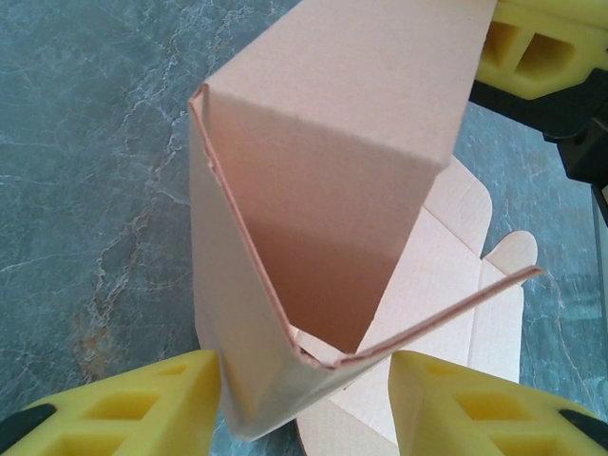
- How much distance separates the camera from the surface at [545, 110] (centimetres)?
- ~9.5 centimetres
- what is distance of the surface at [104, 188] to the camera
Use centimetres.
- ~13.6 centimetres
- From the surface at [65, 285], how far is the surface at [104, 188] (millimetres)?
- ~37 millimetres
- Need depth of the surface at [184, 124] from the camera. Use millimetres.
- ~164 millimetres
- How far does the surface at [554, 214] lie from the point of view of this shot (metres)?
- ~0.384 metres
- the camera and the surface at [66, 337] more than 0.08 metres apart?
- yes
